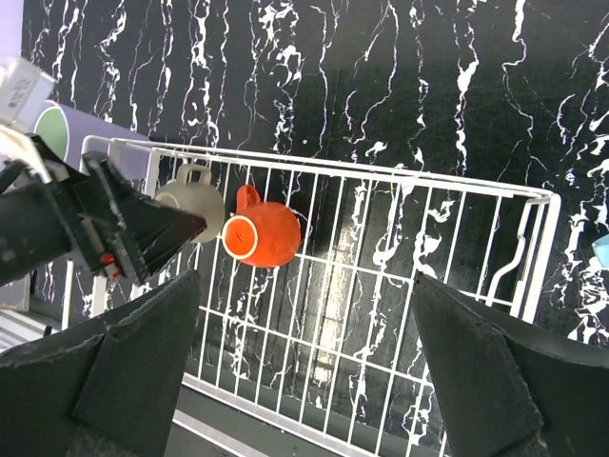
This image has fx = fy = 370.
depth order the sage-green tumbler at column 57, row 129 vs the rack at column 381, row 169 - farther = sage-green tumbler
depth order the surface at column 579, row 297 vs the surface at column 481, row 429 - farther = surface at column 579, row 297
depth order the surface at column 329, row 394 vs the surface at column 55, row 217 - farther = surface at column 329, row 394
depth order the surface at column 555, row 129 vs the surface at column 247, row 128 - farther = surface at column 247, row 128
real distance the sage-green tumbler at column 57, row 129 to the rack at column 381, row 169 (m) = 0.370
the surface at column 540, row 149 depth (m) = 0.314
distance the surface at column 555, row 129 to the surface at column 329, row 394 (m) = 0.334
